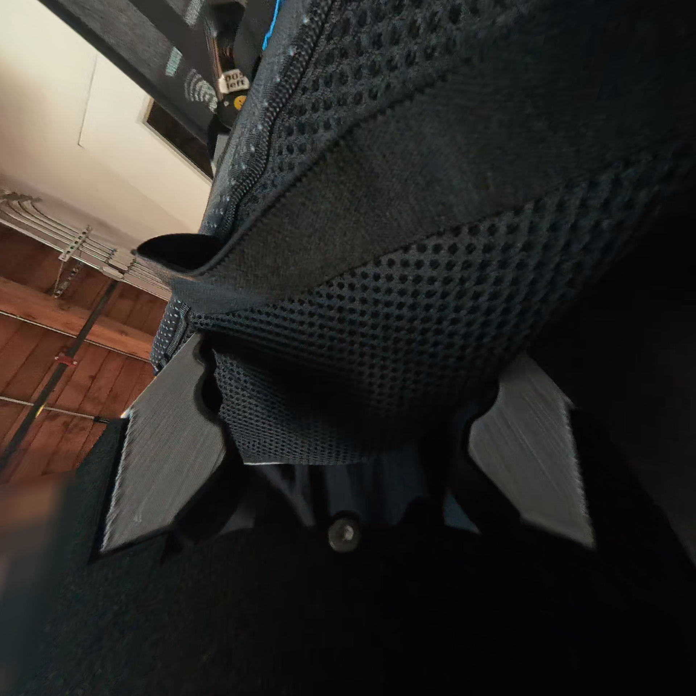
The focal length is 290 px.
For this image, determine the depth of pixel (622, 299).
(a) 25.4 cm (b) 47.4 cm (c) 88.7 cm (d) 13.6 cm

(d) 13.6 cm

Camera distance of pixel (355, 515)?
(a) 14.5 cm (b) 20.4 cm (c) 28.6 cm

(b) 20.4 cm

From the camera's point of view, which is nearer: pixel (355, 266) or pixel (107, 382)?
(a) pixel (355, 266) (b) pixel (107, 382)

(a) pixel (355, 266)

